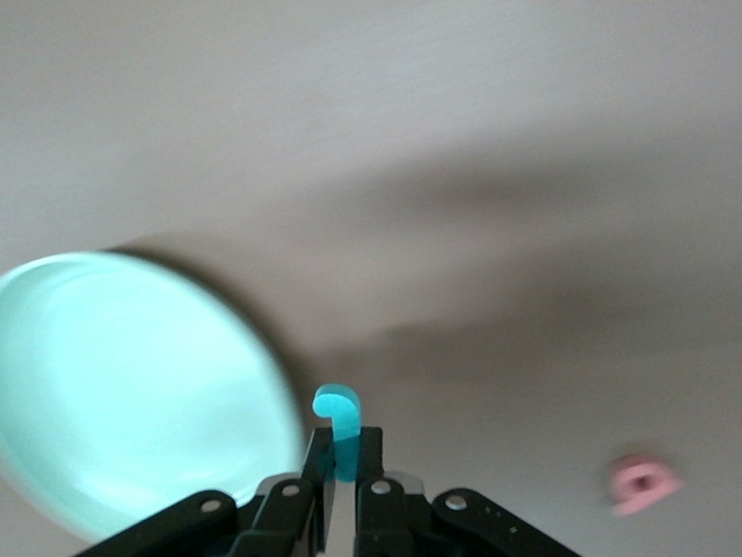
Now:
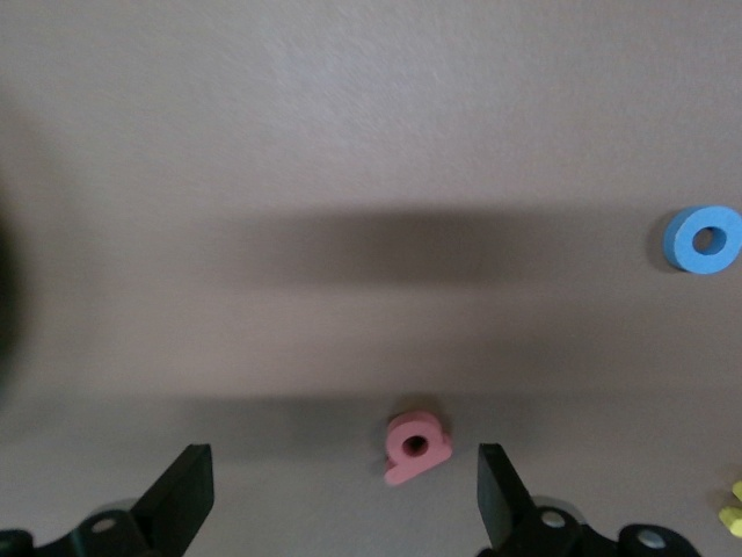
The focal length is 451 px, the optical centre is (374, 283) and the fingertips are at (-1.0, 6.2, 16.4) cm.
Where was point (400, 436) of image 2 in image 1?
[627, 476]
